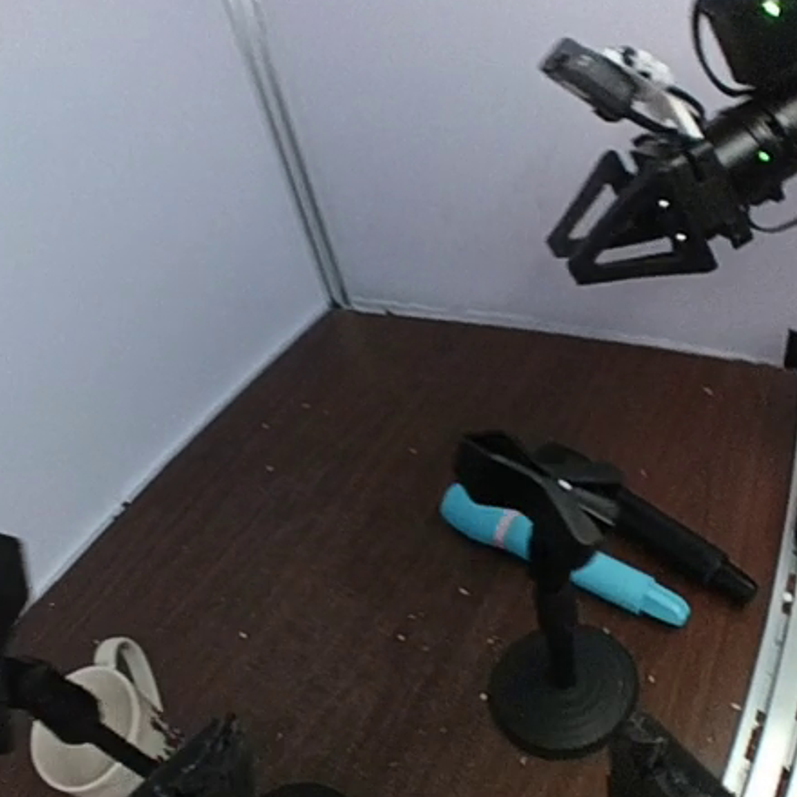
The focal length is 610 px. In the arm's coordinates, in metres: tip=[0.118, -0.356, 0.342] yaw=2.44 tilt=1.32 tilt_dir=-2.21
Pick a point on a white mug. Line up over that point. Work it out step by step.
White mug: pixel (122, 678)
Spot straight below the gripper: below the image
Gap right in the image ≈ -0.251 m
Gap up in the image ≈ 0.125 m
Image right, in the arm's axes = (cos(yaw), sin(yaw)) = (cos(2.44), sin(2.44)) = (-0.764, 0.645)
Image up, in the arm's axes = (-sin(yaw), cos(yaw)) = (-0.645, -0.764)
Move = gap right × image right + gap up × image up = -0.251 × (-0.764, 0.645) + 0.125 × (-0.645, -0.764) = (0.111, -0.257) m
New position = tip + move = (0.118, -0.356) + (0.111, -0.257) = (0.229, -0.613) m
Distance to move = √(0.111² + (-0.257)²) = 0.280 m
Lined up before moving (within 0.02 m)? 0.280 ≥ 0.02, so no
